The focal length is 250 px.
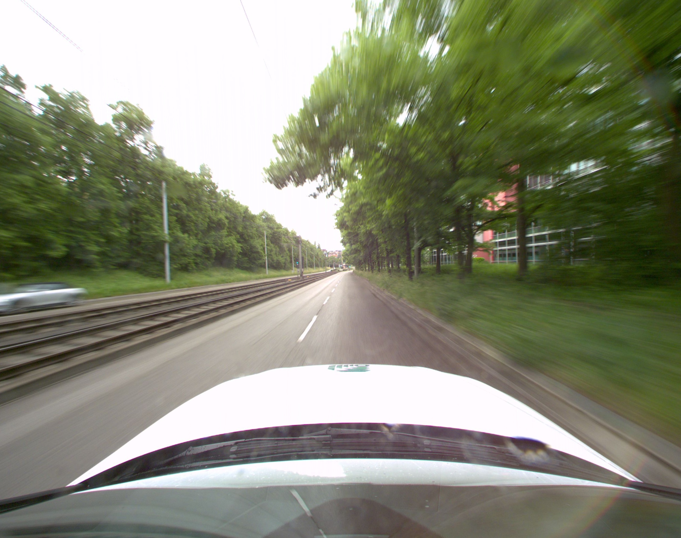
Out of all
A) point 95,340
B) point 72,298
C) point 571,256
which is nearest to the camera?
point 95,340

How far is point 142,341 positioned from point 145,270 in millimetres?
27324

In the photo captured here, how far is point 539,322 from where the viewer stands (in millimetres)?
4044

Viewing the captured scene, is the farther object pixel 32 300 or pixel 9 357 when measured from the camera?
pixel 32 300

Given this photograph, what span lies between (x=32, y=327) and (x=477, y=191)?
12.5m

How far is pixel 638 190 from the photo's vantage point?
11008mm

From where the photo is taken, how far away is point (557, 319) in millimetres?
3622

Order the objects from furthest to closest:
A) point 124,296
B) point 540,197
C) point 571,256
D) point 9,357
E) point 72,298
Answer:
point 124,296, point 72,298, point 540,197, point 571,256, point 9,357

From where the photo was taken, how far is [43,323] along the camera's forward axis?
8.57 meters

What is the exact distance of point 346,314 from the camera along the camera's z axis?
27.9ft

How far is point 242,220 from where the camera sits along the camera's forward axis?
55962 mm

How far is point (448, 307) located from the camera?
5.89 m

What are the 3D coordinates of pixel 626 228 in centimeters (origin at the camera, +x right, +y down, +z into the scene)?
(1013, -137, 917)

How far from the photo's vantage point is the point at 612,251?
355 inches

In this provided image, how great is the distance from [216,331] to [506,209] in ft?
73.0

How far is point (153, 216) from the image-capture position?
89.4 feet

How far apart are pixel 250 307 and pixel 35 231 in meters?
18.8

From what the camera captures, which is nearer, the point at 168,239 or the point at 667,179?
the point at 667,179

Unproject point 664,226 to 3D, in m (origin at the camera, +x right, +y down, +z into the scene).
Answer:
(10.30, -1.30, 8.23)

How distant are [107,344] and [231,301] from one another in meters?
7.83

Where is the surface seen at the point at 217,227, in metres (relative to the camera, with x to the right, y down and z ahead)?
(-21.95, -6.72, 43.79)

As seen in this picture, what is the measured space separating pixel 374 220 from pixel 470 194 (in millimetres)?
10063

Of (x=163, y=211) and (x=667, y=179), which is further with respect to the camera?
(x=163, y=211)
